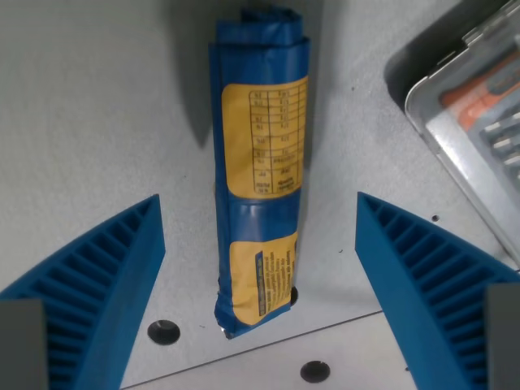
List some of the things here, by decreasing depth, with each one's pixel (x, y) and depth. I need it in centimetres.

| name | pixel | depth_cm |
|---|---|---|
| clear plastic case | [467, 110] | 20.4 |
| blue yellow package | [259, 62] | 18.2 |

